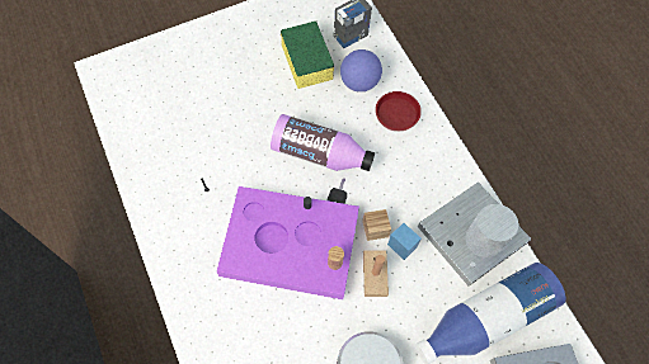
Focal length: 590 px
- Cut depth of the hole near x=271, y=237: 0.013 m
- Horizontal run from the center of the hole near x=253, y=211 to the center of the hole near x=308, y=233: 0.086 m
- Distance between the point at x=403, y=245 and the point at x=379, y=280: 0.060 m
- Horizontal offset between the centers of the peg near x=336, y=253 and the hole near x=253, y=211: 0.140 m
